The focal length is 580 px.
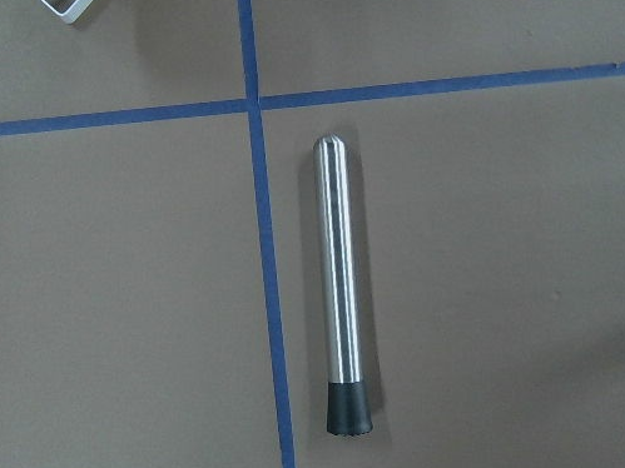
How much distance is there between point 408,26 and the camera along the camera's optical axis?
0.433 metres

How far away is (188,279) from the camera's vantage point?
417mm

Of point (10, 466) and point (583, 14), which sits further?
point (583, 14)

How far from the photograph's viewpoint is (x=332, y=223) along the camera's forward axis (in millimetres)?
409

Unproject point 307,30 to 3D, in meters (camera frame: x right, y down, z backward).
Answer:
(-0.004, -0.148, -0.430)

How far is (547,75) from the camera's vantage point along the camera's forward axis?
1.424 ft

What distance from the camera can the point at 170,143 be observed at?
422 millimetres

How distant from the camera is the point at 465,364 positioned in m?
0.421

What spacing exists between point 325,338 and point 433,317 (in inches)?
3.16

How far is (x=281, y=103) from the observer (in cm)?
42.6

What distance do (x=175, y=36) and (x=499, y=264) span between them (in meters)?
0.287

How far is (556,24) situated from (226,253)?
0.962 ft

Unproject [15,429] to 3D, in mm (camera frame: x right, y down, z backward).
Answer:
(-214, 141, -408)

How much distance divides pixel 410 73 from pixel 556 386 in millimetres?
250

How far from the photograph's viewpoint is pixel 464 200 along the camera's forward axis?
1.402 feet

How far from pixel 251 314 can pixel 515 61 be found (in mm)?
266

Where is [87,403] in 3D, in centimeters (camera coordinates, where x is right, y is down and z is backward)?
(-16.2, 12.2, -41.0)

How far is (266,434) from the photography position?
16.27 inches
